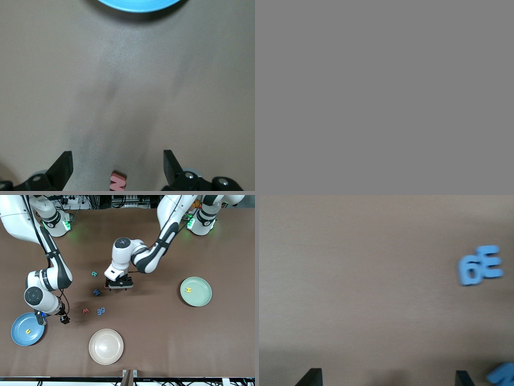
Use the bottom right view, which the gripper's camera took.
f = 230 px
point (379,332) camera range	22.8 cm
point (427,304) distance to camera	23.7 cm
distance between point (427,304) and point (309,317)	11.9 cm
